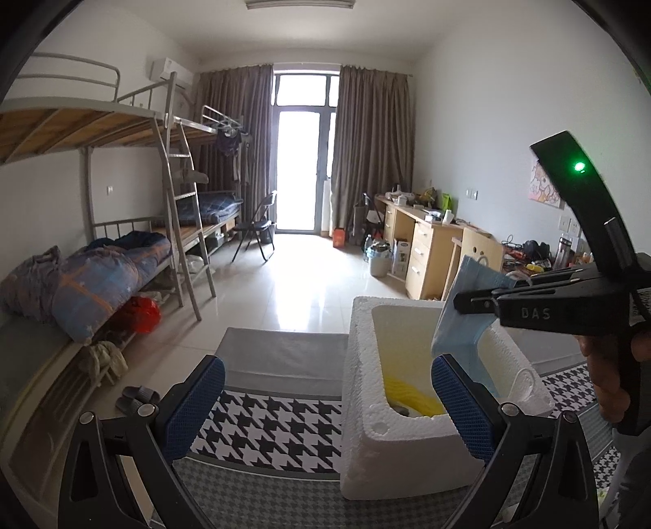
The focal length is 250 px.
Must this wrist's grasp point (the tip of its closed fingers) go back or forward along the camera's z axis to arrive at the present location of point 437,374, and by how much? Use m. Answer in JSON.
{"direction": "back", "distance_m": 0.033}

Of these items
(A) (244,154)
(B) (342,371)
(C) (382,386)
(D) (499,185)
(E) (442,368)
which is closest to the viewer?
(E) (442,368)

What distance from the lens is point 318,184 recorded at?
355.1 cm

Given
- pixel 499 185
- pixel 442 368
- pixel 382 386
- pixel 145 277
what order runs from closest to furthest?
pixel 442 368 < pixel 382 386 < pixel 145 277 < pixel 499 185

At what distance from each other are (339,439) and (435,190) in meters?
2.971

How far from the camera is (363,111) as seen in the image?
9.634 feet

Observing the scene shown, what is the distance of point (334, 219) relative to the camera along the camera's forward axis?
3.552 metres

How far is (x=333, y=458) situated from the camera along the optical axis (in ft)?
0.806

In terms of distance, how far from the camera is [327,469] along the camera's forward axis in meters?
0.231

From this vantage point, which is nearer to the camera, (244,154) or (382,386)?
(382,386)

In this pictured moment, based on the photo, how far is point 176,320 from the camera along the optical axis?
5.287ft

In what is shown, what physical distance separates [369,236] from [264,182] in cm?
167.8

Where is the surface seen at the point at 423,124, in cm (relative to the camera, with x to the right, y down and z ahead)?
(131.4, -217.4, 274.1)

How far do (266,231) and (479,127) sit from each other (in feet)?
9.039

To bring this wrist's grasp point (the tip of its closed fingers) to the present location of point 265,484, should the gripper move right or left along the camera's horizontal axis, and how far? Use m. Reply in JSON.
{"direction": "left", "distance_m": 0.068}

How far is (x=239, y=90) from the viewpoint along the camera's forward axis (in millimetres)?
2668

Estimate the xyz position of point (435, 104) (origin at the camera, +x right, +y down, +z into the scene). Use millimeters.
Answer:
(1341, -2219, 2315)

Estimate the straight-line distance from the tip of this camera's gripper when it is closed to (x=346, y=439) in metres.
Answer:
0.150

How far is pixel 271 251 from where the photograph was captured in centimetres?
306.3

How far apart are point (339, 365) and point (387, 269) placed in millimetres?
2299

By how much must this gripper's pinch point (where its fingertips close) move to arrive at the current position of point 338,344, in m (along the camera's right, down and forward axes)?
(0.020, 0.076, 0.318)

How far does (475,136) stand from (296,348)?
7.909ft

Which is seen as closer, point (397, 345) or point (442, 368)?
point (442, 368)

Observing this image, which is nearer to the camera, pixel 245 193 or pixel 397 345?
pixel 397 345

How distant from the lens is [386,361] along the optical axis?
0.936 feet

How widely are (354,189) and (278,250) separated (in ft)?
4.617

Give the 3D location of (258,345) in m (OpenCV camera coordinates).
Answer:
(-0.124, 0.111, 0.426)
